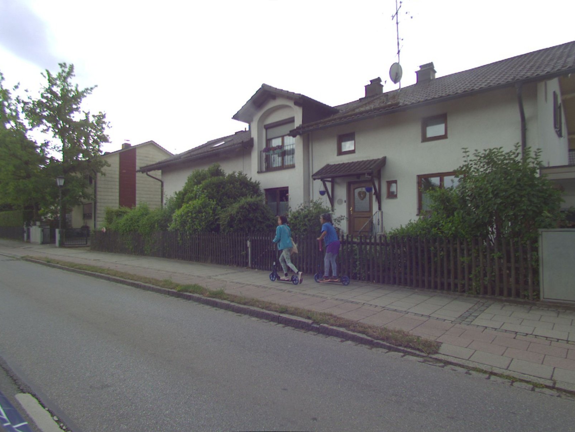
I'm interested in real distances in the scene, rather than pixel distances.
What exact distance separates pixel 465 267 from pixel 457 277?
65 centimetres

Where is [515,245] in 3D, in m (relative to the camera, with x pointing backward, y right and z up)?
(-6.12, 3.81, -0.48)

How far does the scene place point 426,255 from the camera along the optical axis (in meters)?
7.28

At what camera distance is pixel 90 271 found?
33.4 ft

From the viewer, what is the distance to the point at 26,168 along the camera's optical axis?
82.7ft

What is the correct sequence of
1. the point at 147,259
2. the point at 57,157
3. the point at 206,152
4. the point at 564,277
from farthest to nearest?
the point at 57,157 → the point at 206,152 → the point at 147,259 → the point at 564,277

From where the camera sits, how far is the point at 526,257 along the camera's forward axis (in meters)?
6.11

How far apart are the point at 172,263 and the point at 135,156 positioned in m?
22.6

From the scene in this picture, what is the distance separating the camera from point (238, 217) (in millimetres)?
10950

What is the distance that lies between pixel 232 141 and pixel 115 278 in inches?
472

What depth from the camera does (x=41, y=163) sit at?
25335mm

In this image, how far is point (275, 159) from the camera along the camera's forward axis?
628 inches

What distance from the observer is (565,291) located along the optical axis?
5.73 meters

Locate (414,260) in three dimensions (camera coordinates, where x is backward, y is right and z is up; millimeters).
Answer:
(-7569, 2644, -892)

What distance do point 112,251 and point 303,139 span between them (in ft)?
32.6

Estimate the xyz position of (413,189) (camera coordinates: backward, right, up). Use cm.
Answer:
(-1173, 406, 84)

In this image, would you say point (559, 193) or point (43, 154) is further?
point (43, 154)

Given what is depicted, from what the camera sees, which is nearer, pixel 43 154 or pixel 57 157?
pixel 43 154

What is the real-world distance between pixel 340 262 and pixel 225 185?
25.3ft

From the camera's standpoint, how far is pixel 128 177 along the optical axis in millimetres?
30975

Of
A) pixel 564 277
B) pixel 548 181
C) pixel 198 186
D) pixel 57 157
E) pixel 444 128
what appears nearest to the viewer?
pixel 564 277

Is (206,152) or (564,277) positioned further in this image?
(206,152)

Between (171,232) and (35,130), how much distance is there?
20.5 meters
